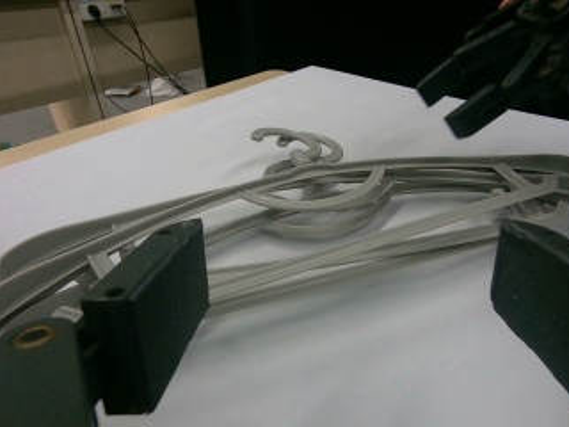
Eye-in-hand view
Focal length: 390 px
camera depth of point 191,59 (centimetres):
186.9
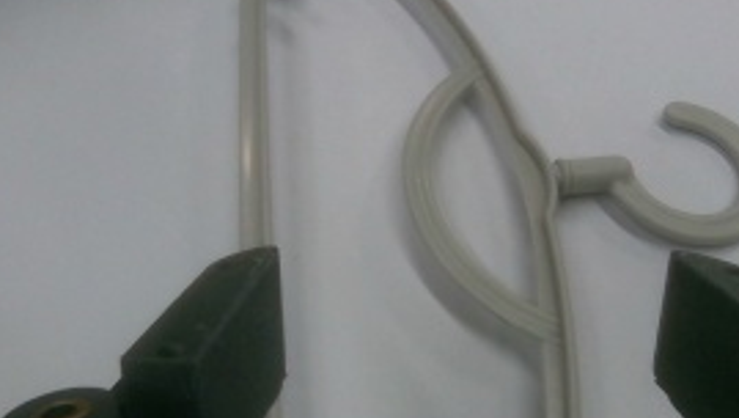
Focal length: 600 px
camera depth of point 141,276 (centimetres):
21.4
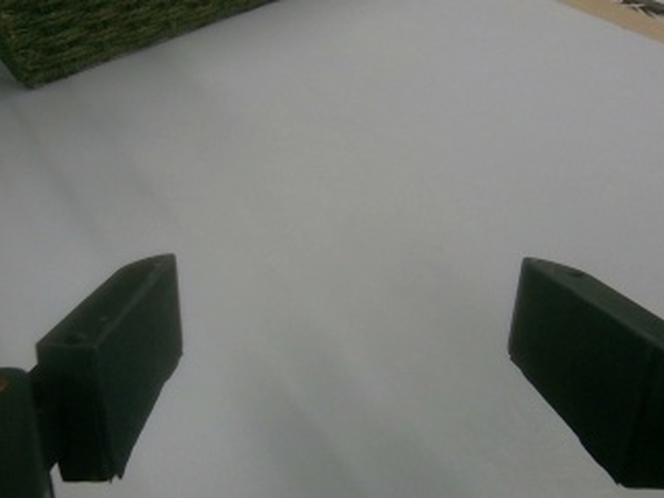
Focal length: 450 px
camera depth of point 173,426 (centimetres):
17.2
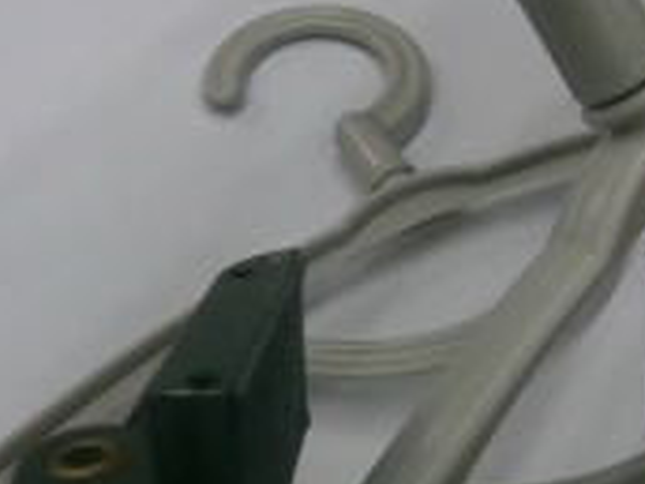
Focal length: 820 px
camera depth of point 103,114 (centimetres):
24.6
